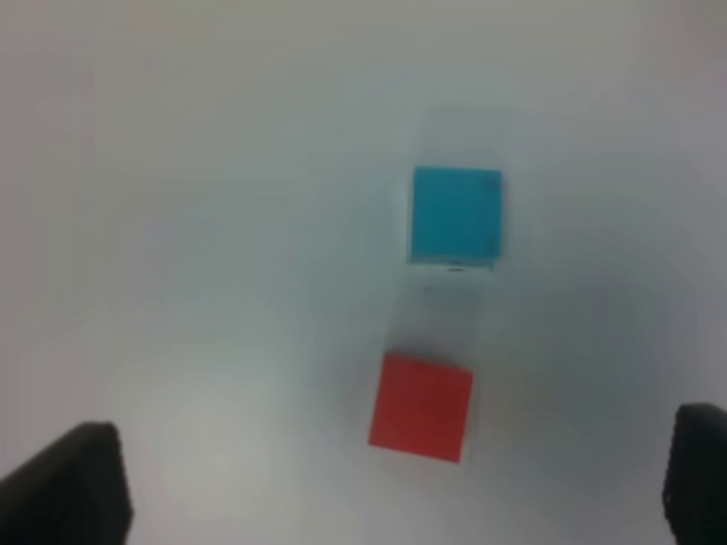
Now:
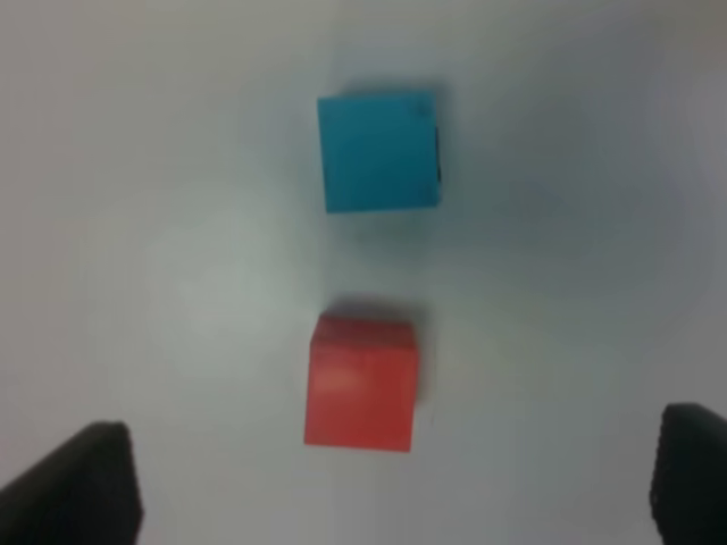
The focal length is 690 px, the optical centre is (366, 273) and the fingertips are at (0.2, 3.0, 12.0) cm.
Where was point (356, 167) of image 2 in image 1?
[437, 221]
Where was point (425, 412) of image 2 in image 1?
[474, 440]
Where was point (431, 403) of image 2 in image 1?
[479, 433]
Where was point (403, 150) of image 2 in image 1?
[475, 212]
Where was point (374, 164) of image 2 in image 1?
[451, 219]
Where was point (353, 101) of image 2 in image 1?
[439, 171]
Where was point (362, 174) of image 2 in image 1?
[442, 226]
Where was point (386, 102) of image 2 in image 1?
[465, 175]
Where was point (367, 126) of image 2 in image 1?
[448, 191]
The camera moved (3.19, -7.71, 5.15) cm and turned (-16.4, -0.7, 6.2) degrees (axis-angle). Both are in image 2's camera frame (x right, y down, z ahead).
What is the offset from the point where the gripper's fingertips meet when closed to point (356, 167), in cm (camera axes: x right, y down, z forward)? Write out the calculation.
Same point in image 1: (437, 221)
Lens distortion: small
With the camera's turn undone = (437, 221) rotated by (16.4, 0.7, -6.2) degrees = (433, 4)
Shift in y = 4 − 167 = -163 px
Pixels from centre = 4 − 273 = -269 px
Depth = (focal length × move down − pixels from centre × move ahead) ÷ shift = (690 × (-7.71) − (-269) × 5.15) ÷ (-163) = (-5319.9 − (-1385.35)) ÷ (-163) = -3934.55 ÷ (-163) = 24.1 cm
Right of the camera = (x − centre x) × depth ÷ focal length = (356 − 366) × 24.1 ÷ 690 = -0.3 cm
Down from the camera = (y − centre y) × depth ÷ focal length = (167 − 273) × 24.1 ÷ 690 = -3.7 cm
From the fingertips = (right, down, depth) − fingertips = (-0.3, -3.7, 24.1) − (0.2, 3.0, 12.0) = (-0.5, -6.7, 12.1) cm
Between the fingers? no
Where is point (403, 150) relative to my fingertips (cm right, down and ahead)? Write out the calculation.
Same point in image 1: (475, 212)
Lens distortion: small
With the camera's turn undone = (475, 212) rotated by (16.4, 0.7, -6.2) degrees = (473, -11)
Shift in y = -11 − 150 = -161 px
Pixels from centre = -11 − 273 = -284 px
Depth = (focal length × move down − pixels from centre × move ahead) ÷ shift = (690 × (-7.71) − (-284) × 5.15) ÷ (-161) = (-5319.9 − (-1462.6)) ÷ (-161) = -3857.3 ÷ (-161) = 24.0 cm
Right of the camera = (x − centre x) × depth ÷ focal length = (403 − 366) × 24.0 ÷ 690 = 1.3 cm
Down from the camera = (y − centre y) × depth ÷ focal length = (150 − 273) × 24.0 ÷ 690 = -4.3 cm
From the fingertips = (right, down, depth) − fingertips = (1.3, -4.3, 24.0) − (0.2, 3.0, 12.0) = (1.1, -7.3, 12.0) cm
Between the fingers? no
